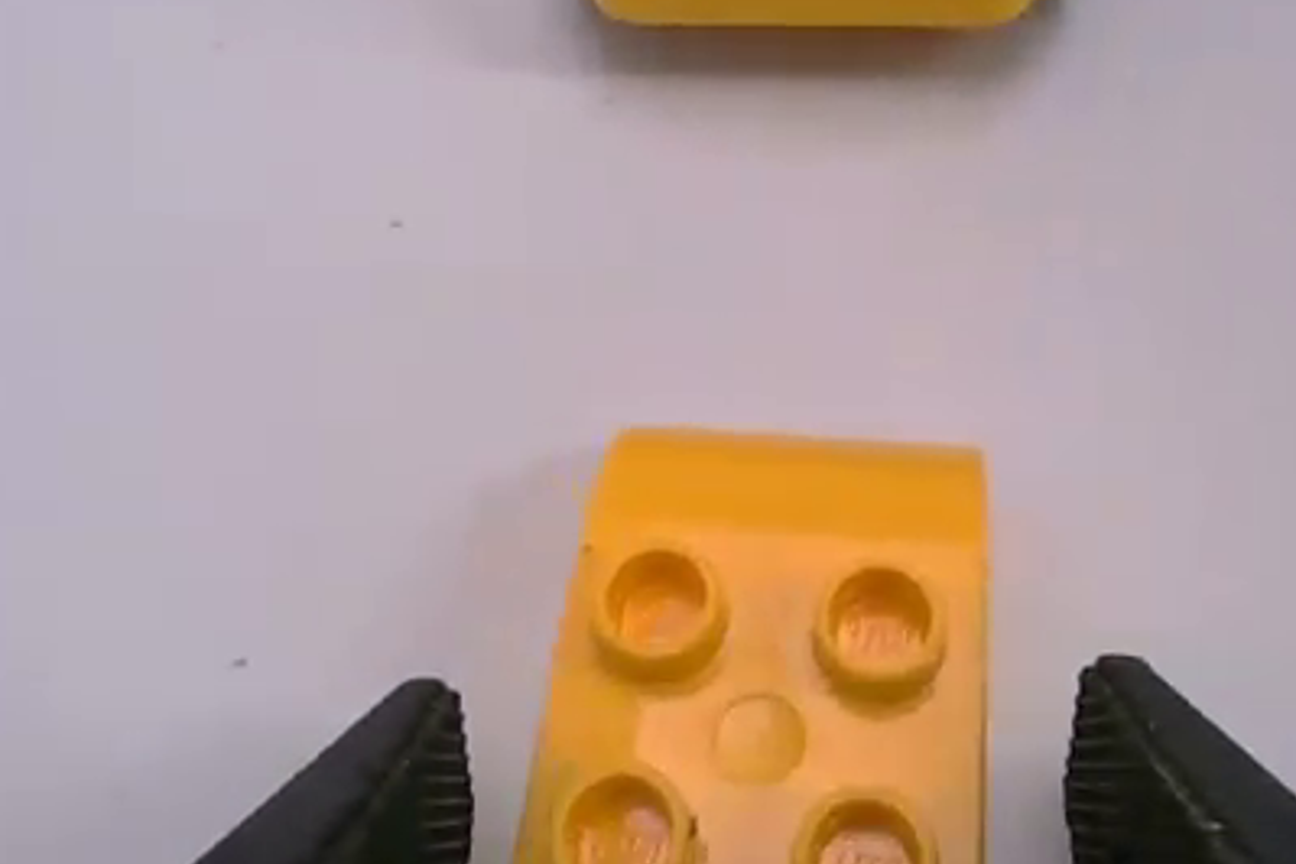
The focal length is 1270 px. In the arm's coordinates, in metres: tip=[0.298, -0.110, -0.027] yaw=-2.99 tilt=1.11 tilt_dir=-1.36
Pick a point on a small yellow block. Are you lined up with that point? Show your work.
Small yellow block: pixel (751, 790)
Where the gripper would land if lowered straight down: (768, 739)
Error right in the image ≈ 0.000 m
Error up in the image ≈ -0.005 m
Image right, in the arm's axes = (cos(yaw), sin(yaw)) = (cos(-2.99), sin(-2.99)) = (-0.989, -0.151)
Image up, in the arm's axes = (-sin(yaw), cos(yaw)) = (0.151, -0.989)
Move = error right × image right + error up × image up = 0.000 × (-0.989, -0.151) + (-0.005) × (0.151, -0.989) = (-0.001, 0.005) m
Goal = tip + move = (0.298, -0.110) + (-0.001, 0.005) = (0.297, -0.105) m
Length of the move = √((-0.001)² + 0.005²) = 0.005 m
Lined up (within 0.02 m)? 0.005 < 0.02, so yes
